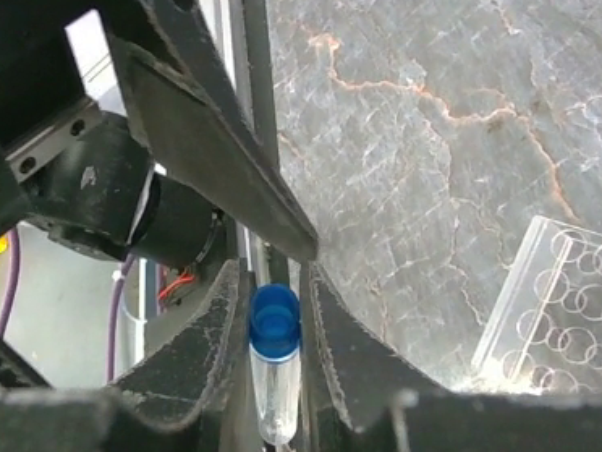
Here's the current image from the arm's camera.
Looking through the camera, the point at (127, 250) is about 42.4 cm away.
Along the camera's viewing axis, the point at (570, 323) is 29.7 cm out.
Between the point at (15, 54) and the point at (269, 329), the one more in the foreground is the point at (269, 329).
The distance from the camera to the point at (512, 25) is 37.1 cm.
